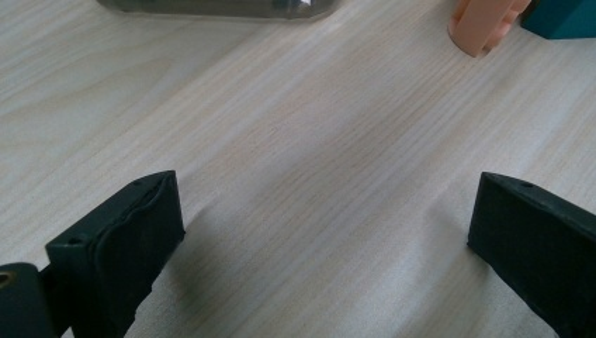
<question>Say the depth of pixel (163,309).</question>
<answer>3.6 in</answer>
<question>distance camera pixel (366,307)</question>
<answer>3.6 in</answer>
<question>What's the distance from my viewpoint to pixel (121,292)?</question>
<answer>2.4 in</answer>
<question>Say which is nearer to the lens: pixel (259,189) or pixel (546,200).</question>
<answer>Pixel (546,200)</answer>
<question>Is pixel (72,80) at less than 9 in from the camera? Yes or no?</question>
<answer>Yes</answer>
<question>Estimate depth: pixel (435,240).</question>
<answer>3.9 in</answer>
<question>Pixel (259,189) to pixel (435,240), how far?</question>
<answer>2.4 in</answer>
